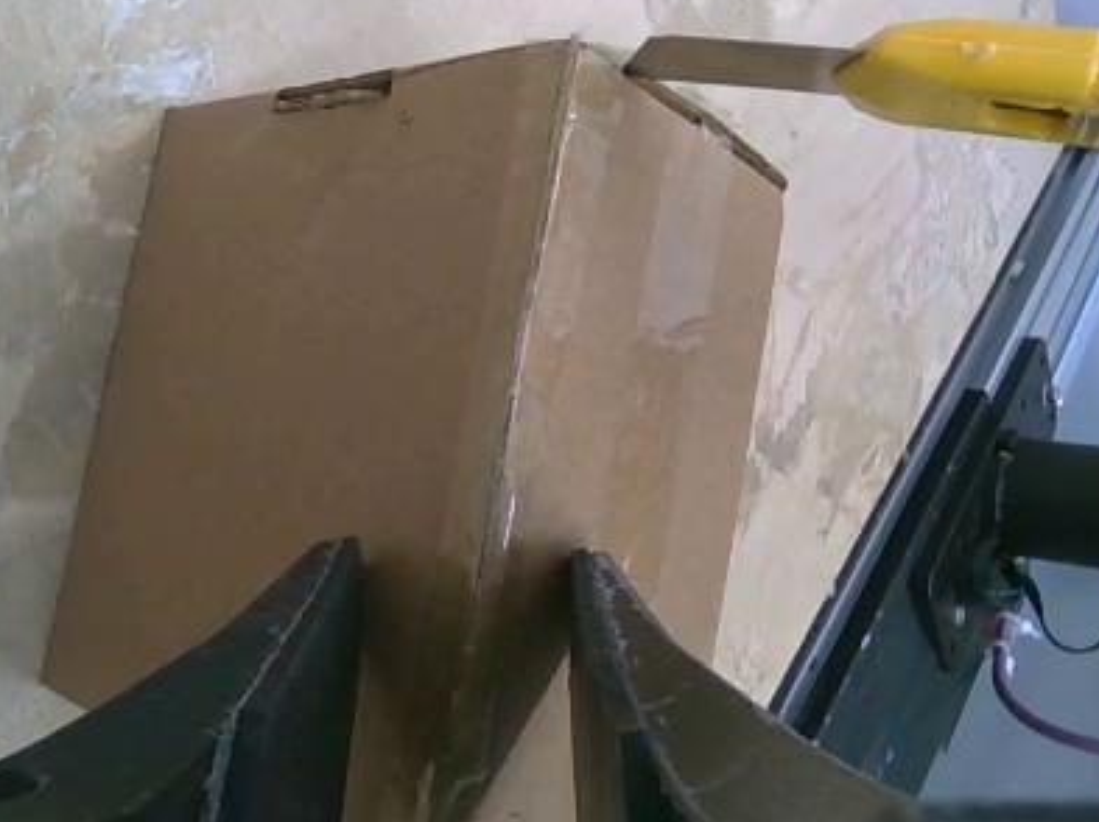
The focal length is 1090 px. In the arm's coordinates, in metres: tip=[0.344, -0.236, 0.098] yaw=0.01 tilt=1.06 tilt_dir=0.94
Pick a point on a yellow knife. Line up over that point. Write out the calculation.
Yellow knife: at (1092, 76)
Spot straight below the gripper: (460, 566)
Error right in the picture ≈ 0.023 m
Error up in the picture ≈ 0.059 m
Picture right, in the arm's axes = (cos(yaw), sin(yaw)) = (cos(0.01), sin(0.01)) = (1.000, 0.010)
Picture up, in the arm's axes = (-sin(yaw), cos(yaw)) = (-0.010, 1.000)
Move = error right * picture right + error up * picture up = 0.023 * (1.000, 0.010) + 0.059 * (-0.010, 1.000) = (0.022, 0.059) m
New position = tip + move = (0.344, -0.236) + (0.022, 0.059) = (0.366, -0.177) m
Distance to move = sqrt(0.022^2 + 0.059^2) = 0.063 m
Lined up to begin with (within 0.02 m)? 0.063 >= 0.02, so no
